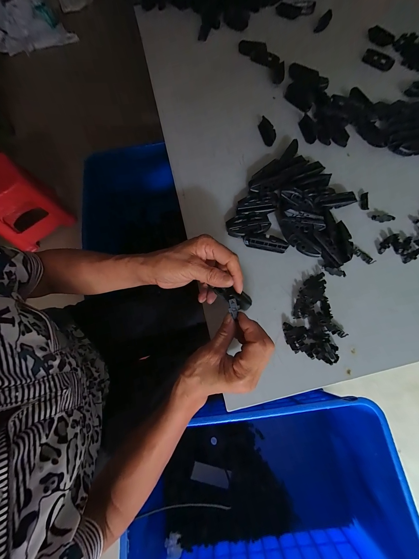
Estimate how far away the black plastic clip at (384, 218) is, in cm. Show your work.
Opposite edges: (371, 218), (395, 218)
True size ≈ 4.1 cm
Size in pixels = 395 - 371 = 24 px
Focal length ≈ 210 px
Depth = focal length · true size / size in pixels = 210 · 4.1 / 24 = 35.9 cm
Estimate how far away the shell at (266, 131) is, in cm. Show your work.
Opposite edges: (261, 117), (272, 144)
True size ≈ 6.1 cm
Size in pixels = √((272 - 261)² + (144 - 117)²) = 29 px
Depth = focal length · true size / size in pixels = 210 · 6.1 / 29 = 44.2 cm
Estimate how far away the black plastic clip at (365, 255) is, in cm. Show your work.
Opposite edges: (353, 247), (373, 263)
True size ≈ 4.1 cm
Size in pixels = √((373 - 353)² + (263 - 247)²) = 26 px
Depth = focal length · true size / size in pixels = 210 · 4.1 / 26 = 33.1 cm
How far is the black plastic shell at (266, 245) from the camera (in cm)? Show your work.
Opposite edges: (243, 238), (288, 246)
True size ≈ 7.6 cm
Size in pixels = √((288 - 243)² + (246 - 238)²) = 46 px
Depth = focal length · true size / size in pixels = 210 · 7.6 / 46 = 34.7 cm
